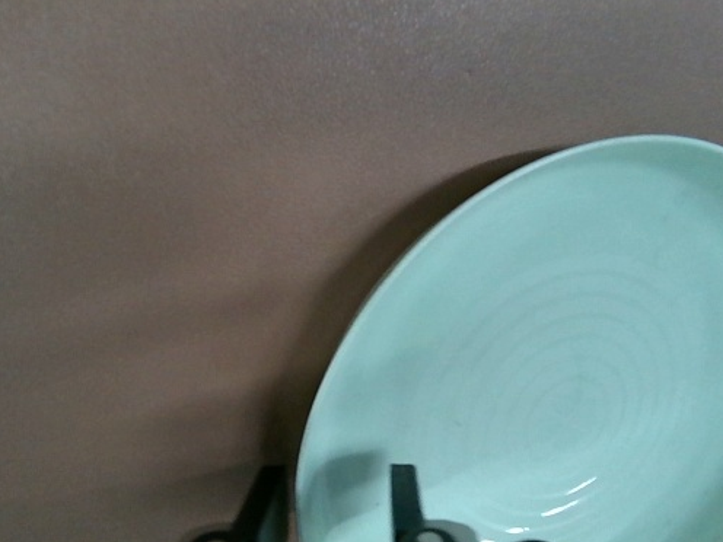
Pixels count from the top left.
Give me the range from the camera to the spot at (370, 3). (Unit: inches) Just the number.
5.0
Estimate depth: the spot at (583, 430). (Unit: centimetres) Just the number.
18.1
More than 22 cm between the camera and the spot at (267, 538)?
No
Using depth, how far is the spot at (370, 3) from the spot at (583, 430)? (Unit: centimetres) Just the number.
14.3
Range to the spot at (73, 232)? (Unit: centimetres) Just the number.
12.4
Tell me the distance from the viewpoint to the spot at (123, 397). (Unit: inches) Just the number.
5.4
